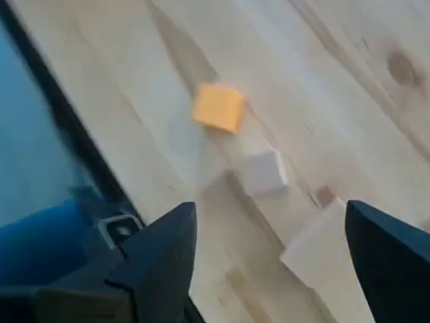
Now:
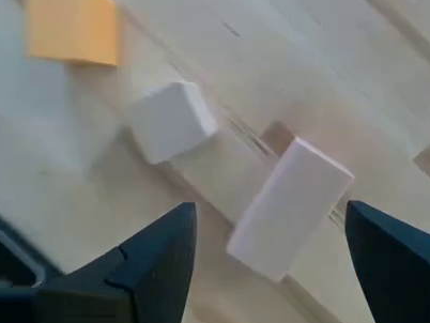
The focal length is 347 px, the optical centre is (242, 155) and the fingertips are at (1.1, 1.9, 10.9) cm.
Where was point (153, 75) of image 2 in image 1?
[256, 143]
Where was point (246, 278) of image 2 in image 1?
[284, 282]
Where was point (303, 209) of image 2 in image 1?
[333, 243]
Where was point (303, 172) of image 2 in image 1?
[337, 219]
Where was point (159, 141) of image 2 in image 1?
[254, 182]
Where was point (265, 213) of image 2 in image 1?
[308, 240]
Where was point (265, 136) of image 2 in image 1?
[317, 193]
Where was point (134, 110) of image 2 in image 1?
[244, 162]
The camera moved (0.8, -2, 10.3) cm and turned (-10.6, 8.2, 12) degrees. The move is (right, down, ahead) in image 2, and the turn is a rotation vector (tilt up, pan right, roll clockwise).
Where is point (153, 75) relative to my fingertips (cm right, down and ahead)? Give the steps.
In image 1: (256, 143)
Lens distortion: small
With the camera's turn undone = (256, 143) rotated by (10.6, -8.2, -12) degrees = (196, 80)
Disparity in x = 196 - 153 = 43 px
Pixels from centre = 196 - 242 = -46 px
Depth = (focal length · move right - pixels from centre · move ahead) / disparity = (347 · 0.8 - (-46) · 10.3) / 43 = (277.6 - (-473.8)) / 43 = 751.4 / 43 = 17.5 cm
Right of the camera = (x - centre x) · depth / focal length = (153 - 242) · 17.5 / 347 = -4.5 cm
Down from the camera = (y - centre y) · depth / focal length = (75 - 155) · 17.5 / 347 = -4.0 cm
Offset = (right, down, depth) - fingertips = (-4.5, -4.0, 17.5) - (1.1, 1.9, 10.9) = (-5.6, -5.9, 6.6) cm
Between the fingers? no
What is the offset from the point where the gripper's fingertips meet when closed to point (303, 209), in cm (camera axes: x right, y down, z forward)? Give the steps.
In image 1: (333, 243)
Lens distortion: small
With the camera's turn undone = (333, 243) rotated by (10.6, -8.2, -12) degrees = (289, 161)
Disparity in y = 161 - 209 = -48 px
Pixels from centre = 161 - 155 = 6 px
Depth = (focal length · move down - pixels from centre · move ahead) / disparity = (347 · (-2) - 6 · 10.3) / (-48) = (-694 - 61.8) / (-48) = -755.8 / (-48) = 15.7 cm
Right of the camera = (x - centre x) · depth / focal length = (303 - 242) · 15.7 / 347 = 2.8 cm
Down from the camera = (y - centre y) · depth / focal length = (209 - 155) · 15.7 / 347 = 2.4 cm
Offset = (right, down, depth) - fingertips = (2.8, 2.4, 15.7) - (1.1, 1.9, 10.9) = (1.7, 0.5, 4.8) cm
Between the fingers? no
